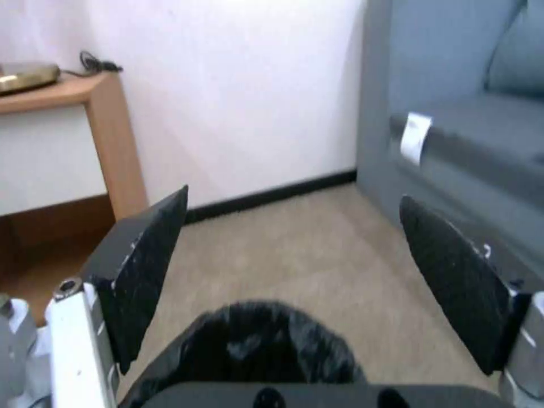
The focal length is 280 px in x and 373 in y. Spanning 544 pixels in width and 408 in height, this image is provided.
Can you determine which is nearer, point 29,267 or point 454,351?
point 454,351

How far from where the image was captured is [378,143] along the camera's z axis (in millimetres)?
1002

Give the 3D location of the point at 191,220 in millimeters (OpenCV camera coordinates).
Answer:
(-306, 49, 1042)

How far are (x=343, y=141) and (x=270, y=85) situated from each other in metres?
0.36

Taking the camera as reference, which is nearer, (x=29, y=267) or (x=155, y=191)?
(x=29, y=267)

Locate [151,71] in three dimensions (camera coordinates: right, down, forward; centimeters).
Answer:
(-37.6, -30.5, 85.2)

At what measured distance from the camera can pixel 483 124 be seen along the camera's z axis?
2.225ft

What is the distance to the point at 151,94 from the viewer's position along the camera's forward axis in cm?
87.2

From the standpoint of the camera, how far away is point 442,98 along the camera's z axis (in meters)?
0.98

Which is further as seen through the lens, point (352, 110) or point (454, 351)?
point (352, 110)

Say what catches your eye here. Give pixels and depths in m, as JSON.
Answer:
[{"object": "black bag", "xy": [261, 345], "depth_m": 0.352}]

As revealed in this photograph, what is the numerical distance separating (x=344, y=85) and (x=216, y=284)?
2.380 ft

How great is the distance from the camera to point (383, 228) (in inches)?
38.43

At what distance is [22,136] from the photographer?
0.52 meters

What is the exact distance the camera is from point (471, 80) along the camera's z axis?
98.2 cm

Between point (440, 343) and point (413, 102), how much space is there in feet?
2.01

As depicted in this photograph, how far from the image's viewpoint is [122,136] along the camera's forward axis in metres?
0.75

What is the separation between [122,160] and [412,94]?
0.93 meters
